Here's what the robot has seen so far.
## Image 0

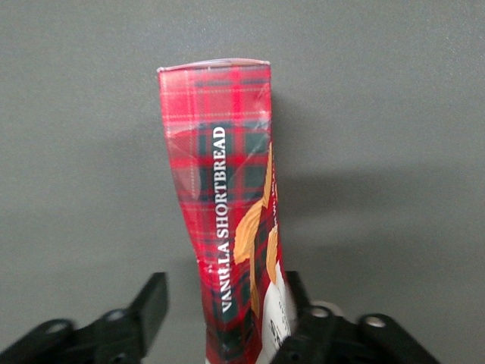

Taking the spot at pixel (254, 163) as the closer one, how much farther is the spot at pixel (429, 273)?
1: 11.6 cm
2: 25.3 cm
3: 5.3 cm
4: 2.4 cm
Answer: 1
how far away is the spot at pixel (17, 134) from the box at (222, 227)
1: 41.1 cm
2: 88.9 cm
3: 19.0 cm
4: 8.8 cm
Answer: 3
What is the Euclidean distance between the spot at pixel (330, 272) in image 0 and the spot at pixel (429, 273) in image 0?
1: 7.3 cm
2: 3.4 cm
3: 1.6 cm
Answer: 1
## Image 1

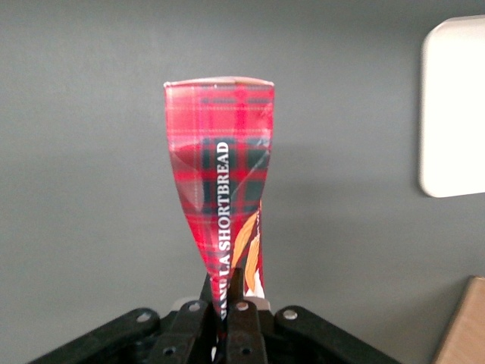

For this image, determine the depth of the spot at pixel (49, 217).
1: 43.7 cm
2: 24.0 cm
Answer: 1
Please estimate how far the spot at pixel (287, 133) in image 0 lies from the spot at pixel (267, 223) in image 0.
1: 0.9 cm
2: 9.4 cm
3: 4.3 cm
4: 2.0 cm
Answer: 2
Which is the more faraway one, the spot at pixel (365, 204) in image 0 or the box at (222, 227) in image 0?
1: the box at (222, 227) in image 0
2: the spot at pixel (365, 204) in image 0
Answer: 2
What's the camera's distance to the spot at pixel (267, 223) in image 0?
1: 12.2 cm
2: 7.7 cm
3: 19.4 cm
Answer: 1
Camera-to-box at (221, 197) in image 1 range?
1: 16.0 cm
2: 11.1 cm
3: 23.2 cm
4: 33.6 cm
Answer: 2
